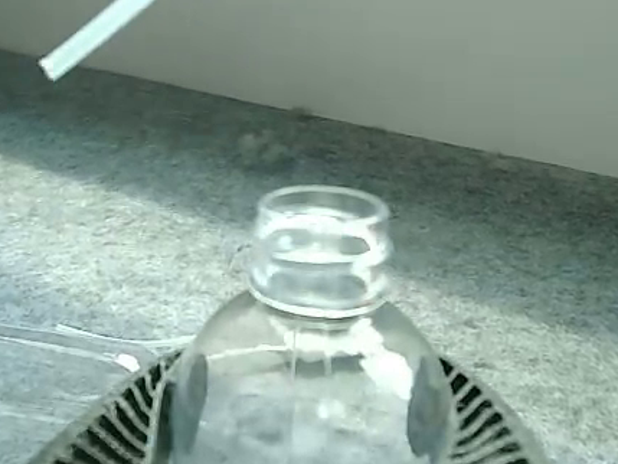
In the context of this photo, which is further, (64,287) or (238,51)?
(238,51)

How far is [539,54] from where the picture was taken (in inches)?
16.77

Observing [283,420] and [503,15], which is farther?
[503,15]

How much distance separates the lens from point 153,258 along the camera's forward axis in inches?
14.11

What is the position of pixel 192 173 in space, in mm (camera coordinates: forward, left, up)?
(440, 80, 40)

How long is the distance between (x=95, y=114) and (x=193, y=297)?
0.828 feet

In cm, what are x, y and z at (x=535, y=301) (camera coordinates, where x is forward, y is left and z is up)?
(33.4, -11.4, -3.5)

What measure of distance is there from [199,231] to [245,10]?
211mm

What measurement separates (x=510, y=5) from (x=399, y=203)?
5.66 inches

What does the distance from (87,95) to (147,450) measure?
506mm

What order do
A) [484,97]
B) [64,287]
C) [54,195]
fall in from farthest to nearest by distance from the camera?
[484,97], [54,195], [64,287]

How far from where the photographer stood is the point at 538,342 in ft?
1.018

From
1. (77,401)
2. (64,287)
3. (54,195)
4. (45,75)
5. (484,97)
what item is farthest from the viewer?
(45,75)

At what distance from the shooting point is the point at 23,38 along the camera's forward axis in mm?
625

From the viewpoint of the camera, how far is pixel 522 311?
12.89 inches

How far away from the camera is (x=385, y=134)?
0.492 m

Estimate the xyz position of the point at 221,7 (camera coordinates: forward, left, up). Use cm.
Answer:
(51.3, 6.9, 17.7)

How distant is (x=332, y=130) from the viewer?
497 mm

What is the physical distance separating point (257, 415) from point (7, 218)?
34.0 centimetres

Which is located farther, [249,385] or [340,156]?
[340,156]

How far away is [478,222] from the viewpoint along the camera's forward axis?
15.52 inches

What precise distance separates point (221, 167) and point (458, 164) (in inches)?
6.45

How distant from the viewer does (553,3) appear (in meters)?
0.408
